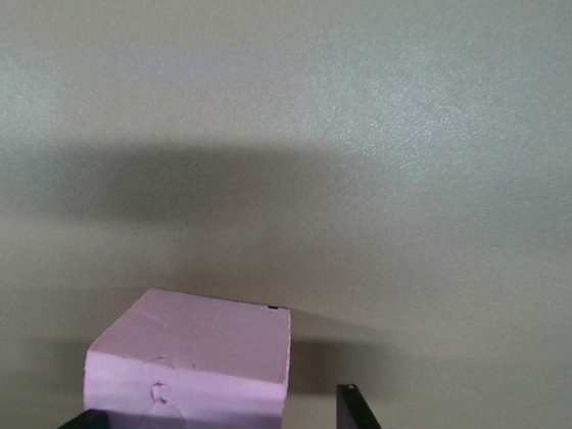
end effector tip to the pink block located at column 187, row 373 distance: 2.0 inches
